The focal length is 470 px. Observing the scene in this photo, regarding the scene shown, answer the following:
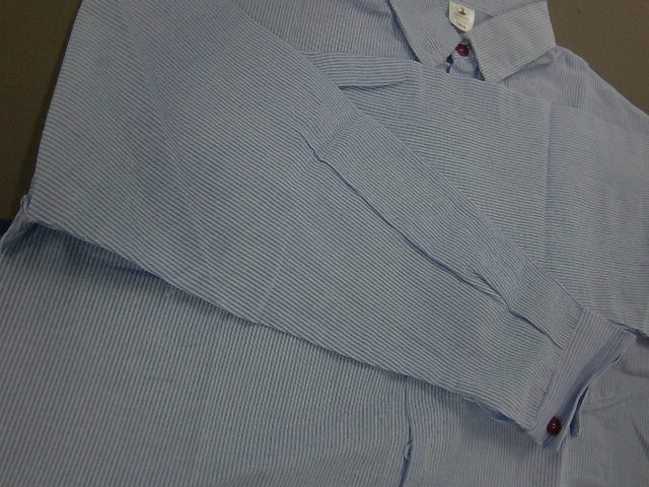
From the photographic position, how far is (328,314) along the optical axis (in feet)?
1.057

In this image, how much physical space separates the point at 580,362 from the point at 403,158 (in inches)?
8.44

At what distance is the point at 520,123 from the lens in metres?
0.414

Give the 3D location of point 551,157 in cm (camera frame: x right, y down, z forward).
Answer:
(20.0, -7.8, 41.7)

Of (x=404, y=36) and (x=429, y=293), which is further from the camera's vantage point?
(x=404, y=36)

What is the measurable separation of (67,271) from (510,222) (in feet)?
1.068

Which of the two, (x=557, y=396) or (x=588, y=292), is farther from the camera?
(x=588, y=292)

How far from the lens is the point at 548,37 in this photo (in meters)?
0.433

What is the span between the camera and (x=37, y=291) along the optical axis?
270 mm

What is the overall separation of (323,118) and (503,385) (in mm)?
239

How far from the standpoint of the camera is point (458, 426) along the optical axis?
34.0cm

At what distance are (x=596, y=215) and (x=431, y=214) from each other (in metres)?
0.173

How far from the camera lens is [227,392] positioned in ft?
0.961

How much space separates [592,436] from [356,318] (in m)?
0.227

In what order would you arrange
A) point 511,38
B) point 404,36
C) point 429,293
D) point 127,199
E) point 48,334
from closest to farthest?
1. point 48,334
2. point 127,199
3. point 429,293
4. point 404,36
5. point 511,38

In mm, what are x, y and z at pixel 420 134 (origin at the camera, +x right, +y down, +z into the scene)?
(75, -89, 374)

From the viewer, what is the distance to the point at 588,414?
38.2 cm

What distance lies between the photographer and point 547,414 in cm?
35.1

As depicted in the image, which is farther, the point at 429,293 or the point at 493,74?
the point at 493,74

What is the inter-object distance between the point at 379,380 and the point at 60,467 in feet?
0.650

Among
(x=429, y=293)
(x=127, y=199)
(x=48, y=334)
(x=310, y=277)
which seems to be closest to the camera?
(x=48, y=334)

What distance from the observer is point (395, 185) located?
357mm

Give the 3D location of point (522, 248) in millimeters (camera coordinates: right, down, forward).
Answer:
(162, 1, 386)
